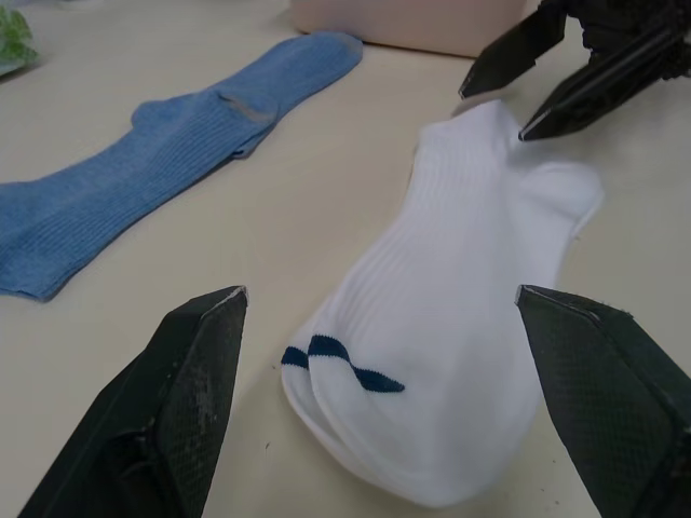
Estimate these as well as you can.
- depth to the spot at (140, 139): 0.280 meters.
- depth to the spot at (151, 204): 0.235 meters.
- depth to the spot at (247, 177): 0.256 meters.
- depth to the spot at (500, 250): 0.198 meters.
- depth to the spot at (135, 447): 0.056 meters.
- depth to the spot at (601, 411): 0.070 meters.
